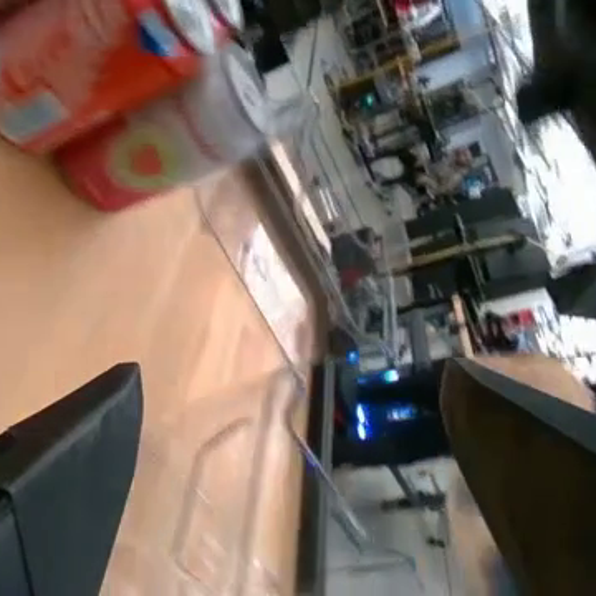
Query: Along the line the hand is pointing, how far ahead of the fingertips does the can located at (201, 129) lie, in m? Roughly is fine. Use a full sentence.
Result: The along-axis distance from the fingertips to the can located at (201, 129) works out to 0.20 metres.
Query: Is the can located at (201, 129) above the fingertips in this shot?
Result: Yes.
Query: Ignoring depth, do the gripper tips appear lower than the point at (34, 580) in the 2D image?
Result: No.
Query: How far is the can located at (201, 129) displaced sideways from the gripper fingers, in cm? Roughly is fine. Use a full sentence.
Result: The horizontal offset in the image from the tool tip to the can located at (201, 129) is 3 centimetres to the left.
